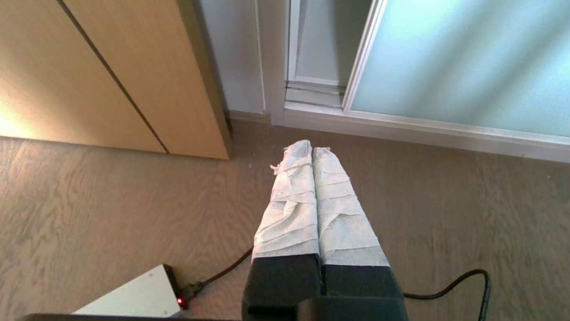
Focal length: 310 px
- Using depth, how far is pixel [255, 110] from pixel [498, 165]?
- 65 cm
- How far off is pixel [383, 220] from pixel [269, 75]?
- 43 cm
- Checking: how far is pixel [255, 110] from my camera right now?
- 77 cm
